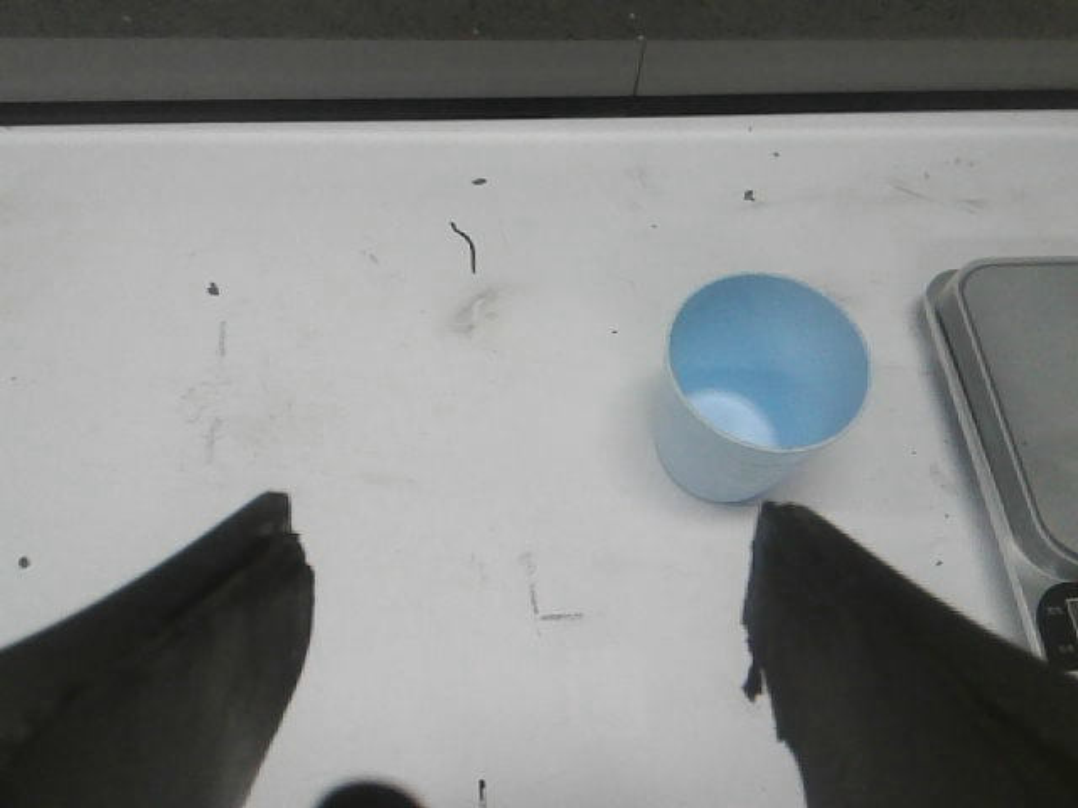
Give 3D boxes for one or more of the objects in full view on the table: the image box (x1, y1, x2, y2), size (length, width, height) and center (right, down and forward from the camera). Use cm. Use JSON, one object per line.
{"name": "light blue cup", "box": [655, 274, 869, 502], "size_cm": [7.6, 7.2, 7.9], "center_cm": [8.4, 0.1, 34.1]}

